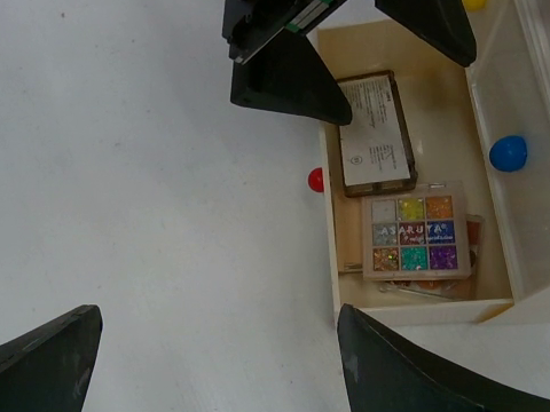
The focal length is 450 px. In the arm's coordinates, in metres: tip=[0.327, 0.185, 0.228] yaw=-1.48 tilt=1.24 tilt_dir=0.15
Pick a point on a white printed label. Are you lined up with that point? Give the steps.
White printed label: pixel (378, 133)
Going straight down, the gripper lands at: (277, 381)
Error right in the image ≈ 0.087 m
Error up in the image ≈ 0.182 m
Image right, in the arm's axes = (cos(yaw), sin(yaw)) = (cos(-1.48), sin(-1.48)) = (0.091, -0.996)
Image up, in the arm's axes = (-sin(yaw), cos(yaw)) = (0.996, 0.091)
Move = error right × image right + error up × image up = 0.087 × (0.091, -0.996) + 0.182 × (0.996, 0.091) = (0.189, -0.070) m
Goal = tip + move = (0.327, 0.185) + (0.189, -0.070) = (0.516, 0.115) m
Distance to move = √(0.189² + (-0.070)²) = 0.202 m
Lined up (within 0.02 m)? 0.202 ≥ 0.02, so no
